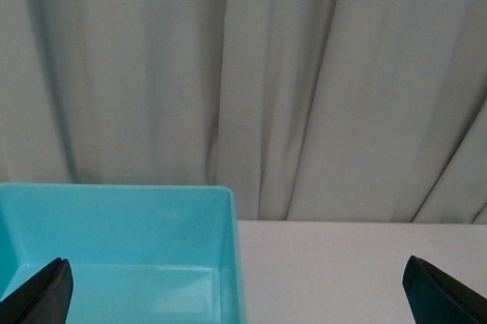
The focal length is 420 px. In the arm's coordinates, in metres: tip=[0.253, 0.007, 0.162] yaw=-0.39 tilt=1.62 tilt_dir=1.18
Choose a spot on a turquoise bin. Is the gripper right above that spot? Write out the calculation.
Turquoise bin: at (231, 230)
Going straight down, the gripper lands: below the image
Offset right in the image ≈ 0.028 m
Offset up in the image ≈ 0.224 m
Image right, in the arm's axes = (cos(yaw), sin(yaw)) = (cos(-0.39), sin(-0.39)) = (0.925, -0.380)
Image up, in the arm's axes = (-sin(yaw), cos(yaw)) = (0.380, 0.925)
Move = offset right × image right + offset up × image up = 0.028 × (0.925, -0.380) + 0.224 × (0.380, 0.925) = (0.111, 0.197) m
Goal = tip + move = (0.253, 0.007) + (0.111, 0.197) = (0.364, 0.204) m
Length of the move = √(0.111² + 0.197²) = 0.226 m
Lined up (within 0.02 m)? 0.226 ≥ 0.02, so no
